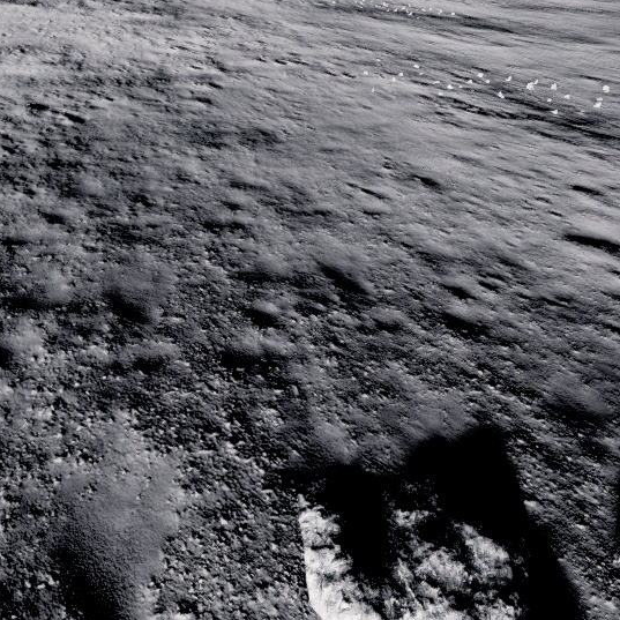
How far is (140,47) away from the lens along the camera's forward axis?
65.2 feet

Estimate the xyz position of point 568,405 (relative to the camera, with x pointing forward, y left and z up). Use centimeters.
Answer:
(587, -402, -148)

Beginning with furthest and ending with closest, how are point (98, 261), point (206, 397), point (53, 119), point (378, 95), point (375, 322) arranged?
point (378, 95) > point (53, 119) > point (98, 261) > point (375, 322) > point (206, 397)

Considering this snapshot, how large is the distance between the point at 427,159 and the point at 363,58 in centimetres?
1316

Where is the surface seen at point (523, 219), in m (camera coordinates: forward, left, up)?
(10.02, -5.83, 2.48)

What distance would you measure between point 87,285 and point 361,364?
5.30 meters

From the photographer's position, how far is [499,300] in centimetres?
764

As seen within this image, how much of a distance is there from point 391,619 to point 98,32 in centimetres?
2988

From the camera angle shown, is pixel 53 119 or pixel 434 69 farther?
pixel 434 69

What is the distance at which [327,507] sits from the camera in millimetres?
4431

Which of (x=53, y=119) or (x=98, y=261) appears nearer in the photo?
(x=98, y=261)

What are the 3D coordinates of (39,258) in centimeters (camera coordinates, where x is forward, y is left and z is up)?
(741, 549, 107)

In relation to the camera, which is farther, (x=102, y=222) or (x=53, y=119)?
(x=53, y=119)

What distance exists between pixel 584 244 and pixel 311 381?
8.34 m

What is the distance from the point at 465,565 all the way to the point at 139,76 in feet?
68.8

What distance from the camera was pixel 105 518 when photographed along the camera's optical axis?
4.26 meters

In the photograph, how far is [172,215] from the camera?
8925 millimetres

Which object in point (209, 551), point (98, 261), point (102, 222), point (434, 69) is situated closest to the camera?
point (209, 551)

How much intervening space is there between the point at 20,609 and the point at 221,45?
83.7 feet

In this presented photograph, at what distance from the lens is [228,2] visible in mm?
30320

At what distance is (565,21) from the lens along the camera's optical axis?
35.7 meters

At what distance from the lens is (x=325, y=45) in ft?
73.9

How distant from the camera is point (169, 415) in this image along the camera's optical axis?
5.20m
